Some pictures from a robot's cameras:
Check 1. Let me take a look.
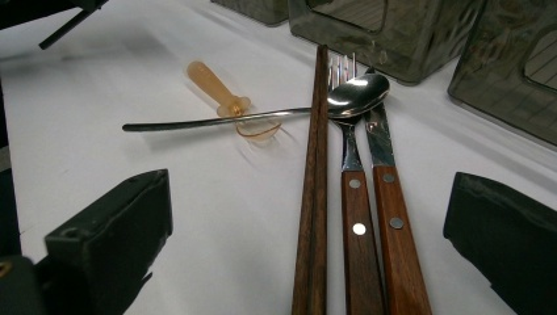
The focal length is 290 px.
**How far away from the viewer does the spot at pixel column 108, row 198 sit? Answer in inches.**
2.7 inches

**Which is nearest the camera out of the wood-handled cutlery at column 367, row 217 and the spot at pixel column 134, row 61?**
The wood-handled cutlery at column 367, row 217

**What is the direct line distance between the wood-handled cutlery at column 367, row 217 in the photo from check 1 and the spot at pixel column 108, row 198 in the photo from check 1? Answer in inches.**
4.3 inches

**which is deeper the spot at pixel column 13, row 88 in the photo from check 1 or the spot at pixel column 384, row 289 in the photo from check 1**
The spot at pixel column 13, row 88 in the photo from check 1

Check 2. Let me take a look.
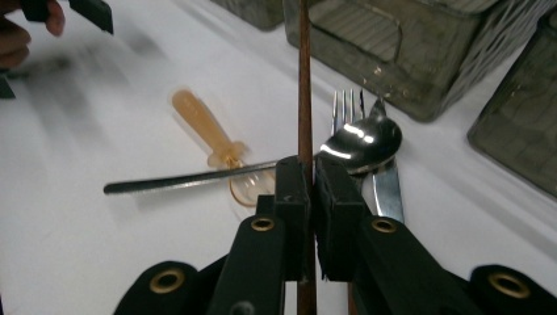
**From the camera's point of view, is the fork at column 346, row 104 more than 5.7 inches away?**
Yes

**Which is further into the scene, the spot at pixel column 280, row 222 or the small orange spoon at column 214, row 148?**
The small orange spoon at column 214, row 148

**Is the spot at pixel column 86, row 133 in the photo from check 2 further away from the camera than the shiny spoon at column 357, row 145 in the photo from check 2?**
Yes

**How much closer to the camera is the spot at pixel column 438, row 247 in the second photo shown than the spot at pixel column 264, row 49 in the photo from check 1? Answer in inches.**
5.3 inches

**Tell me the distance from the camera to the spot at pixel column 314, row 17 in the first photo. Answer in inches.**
10.1 inches

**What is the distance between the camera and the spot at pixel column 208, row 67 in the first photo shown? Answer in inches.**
9.9 inches

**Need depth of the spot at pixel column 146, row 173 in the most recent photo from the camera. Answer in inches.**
7.9 inches

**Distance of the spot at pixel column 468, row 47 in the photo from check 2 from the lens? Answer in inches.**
5.7 inches

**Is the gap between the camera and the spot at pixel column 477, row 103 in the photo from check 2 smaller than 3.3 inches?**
No

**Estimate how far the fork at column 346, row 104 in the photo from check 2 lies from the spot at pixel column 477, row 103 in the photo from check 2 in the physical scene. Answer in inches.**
3.4 inches

